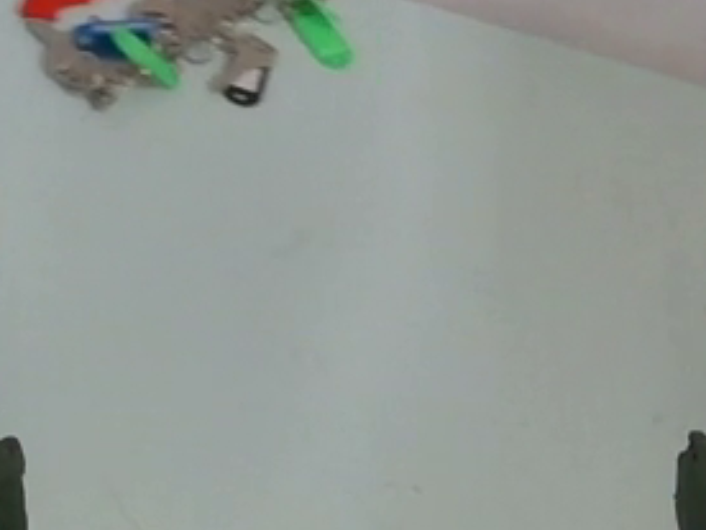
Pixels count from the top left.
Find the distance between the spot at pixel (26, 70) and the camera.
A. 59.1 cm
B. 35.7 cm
A
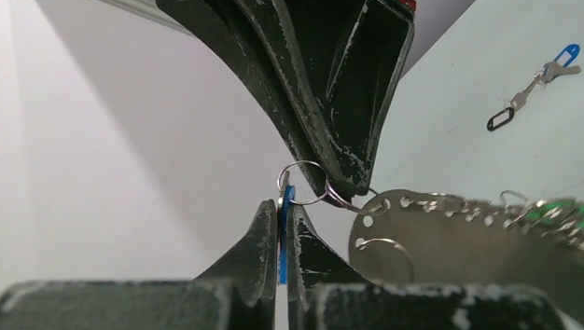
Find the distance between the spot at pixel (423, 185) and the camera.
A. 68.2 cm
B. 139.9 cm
A
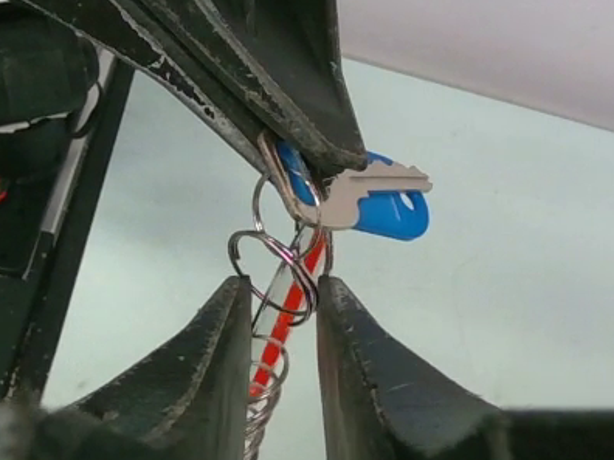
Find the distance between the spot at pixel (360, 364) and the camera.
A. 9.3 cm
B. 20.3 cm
A
